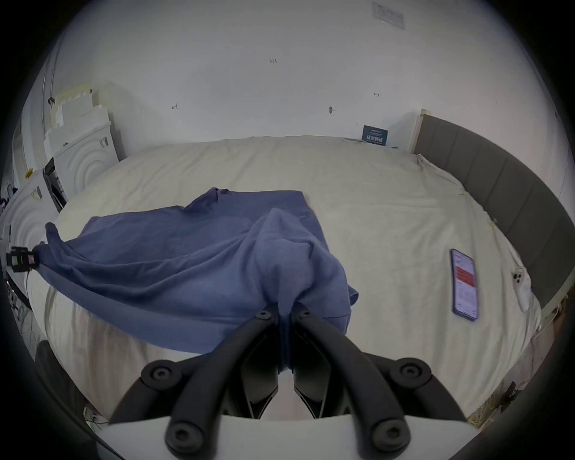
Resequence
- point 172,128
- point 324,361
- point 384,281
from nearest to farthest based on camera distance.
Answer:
point 324,361, point 384,281, point 172,128

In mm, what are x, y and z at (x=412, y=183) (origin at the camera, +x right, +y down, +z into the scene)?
(420, -159, 463)

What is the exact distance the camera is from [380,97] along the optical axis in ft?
2.341

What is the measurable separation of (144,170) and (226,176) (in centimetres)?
46.2

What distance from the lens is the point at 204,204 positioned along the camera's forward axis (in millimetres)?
319

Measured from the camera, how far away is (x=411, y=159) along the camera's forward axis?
26.85 inches

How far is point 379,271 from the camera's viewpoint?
23.8cm

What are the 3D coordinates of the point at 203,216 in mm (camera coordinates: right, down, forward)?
(-164, -27, 304)

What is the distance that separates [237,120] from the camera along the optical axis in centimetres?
85.1

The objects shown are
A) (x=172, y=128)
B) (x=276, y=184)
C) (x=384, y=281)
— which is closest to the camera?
(x=384, y=281)

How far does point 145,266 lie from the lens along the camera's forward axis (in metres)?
0.210

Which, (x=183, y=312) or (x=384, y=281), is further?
(x=384, y=281)

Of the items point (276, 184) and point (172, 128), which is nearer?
point (276, 184)

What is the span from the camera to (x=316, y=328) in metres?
0.072

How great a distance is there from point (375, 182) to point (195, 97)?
3.574ft

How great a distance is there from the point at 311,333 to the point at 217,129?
1144mm

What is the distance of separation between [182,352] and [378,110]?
4.203 feet

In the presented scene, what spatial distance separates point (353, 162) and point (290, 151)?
0.787 feet

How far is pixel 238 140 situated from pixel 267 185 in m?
0.578

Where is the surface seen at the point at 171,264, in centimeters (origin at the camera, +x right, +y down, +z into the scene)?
(-17.8, 5.2, 21.8)

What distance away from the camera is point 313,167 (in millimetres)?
495

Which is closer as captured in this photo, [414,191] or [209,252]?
[209,252]

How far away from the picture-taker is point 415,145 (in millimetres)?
807
